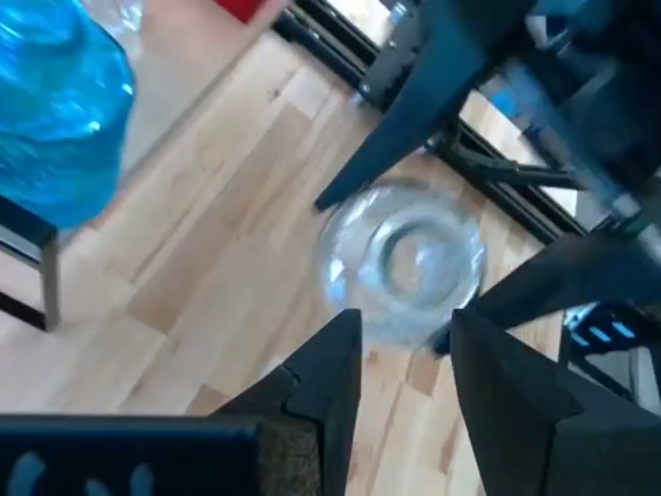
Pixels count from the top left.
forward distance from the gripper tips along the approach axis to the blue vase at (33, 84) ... 6 cm
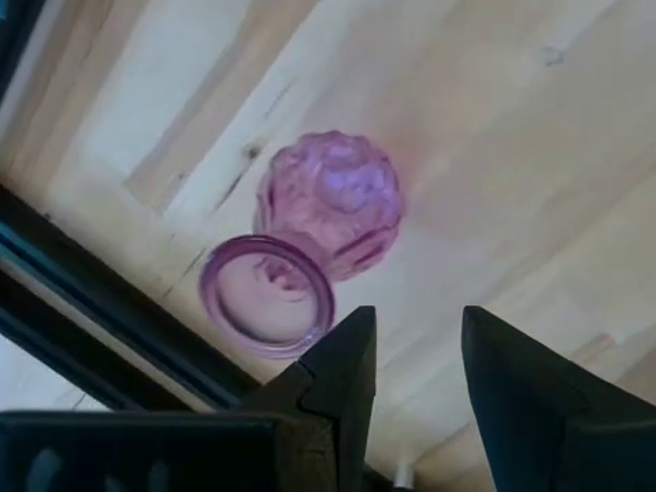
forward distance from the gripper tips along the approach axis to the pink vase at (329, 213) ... 5 cm
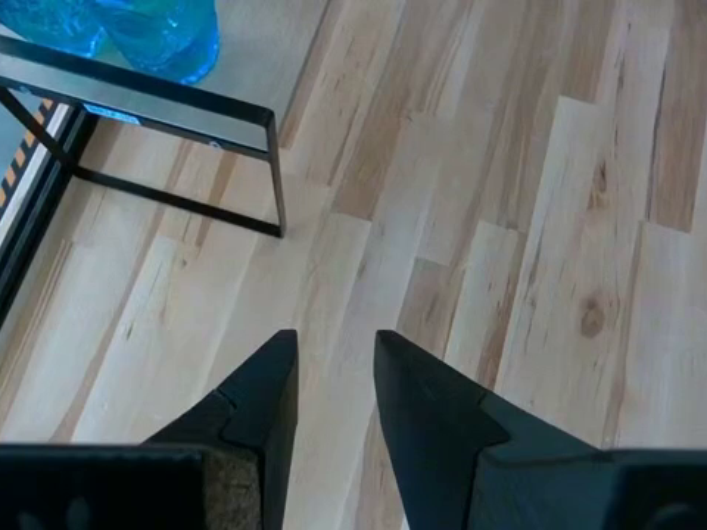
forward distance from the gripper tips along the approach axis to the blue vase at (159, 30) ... 17 cm
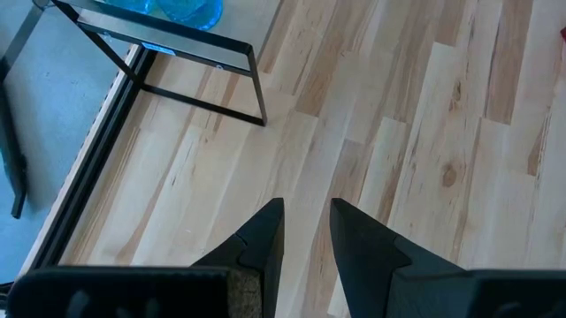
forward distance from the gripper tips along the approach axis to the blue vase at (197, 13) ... 20 cm
